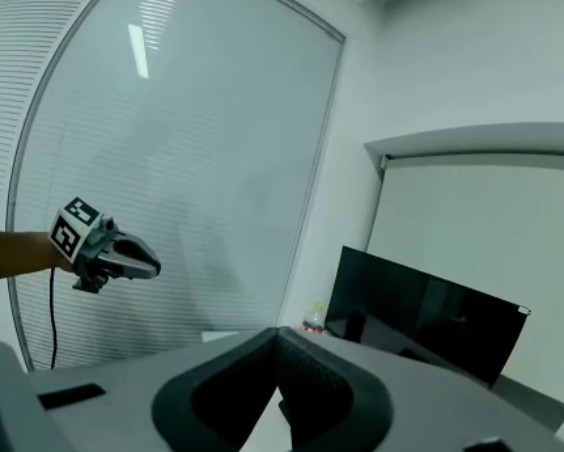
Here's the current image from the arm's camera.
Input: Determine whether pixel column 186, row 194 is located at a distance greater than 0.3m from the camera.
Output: yes
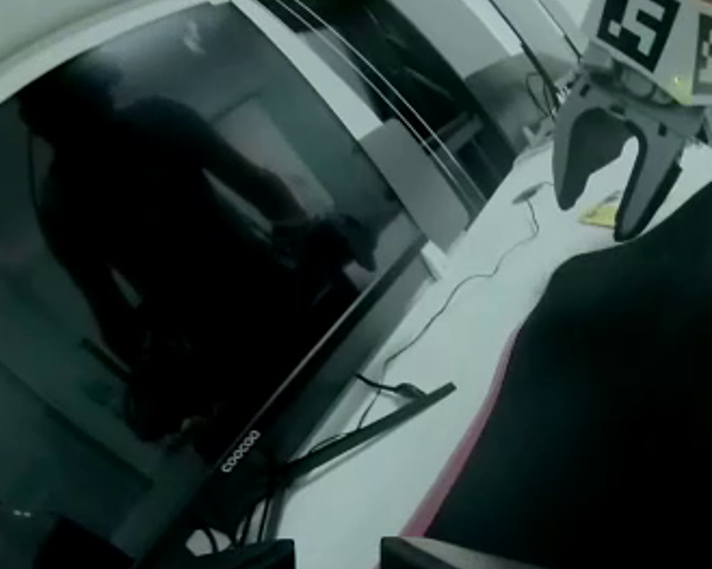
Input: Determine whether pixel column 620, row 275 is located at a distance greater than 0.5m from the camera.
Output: no
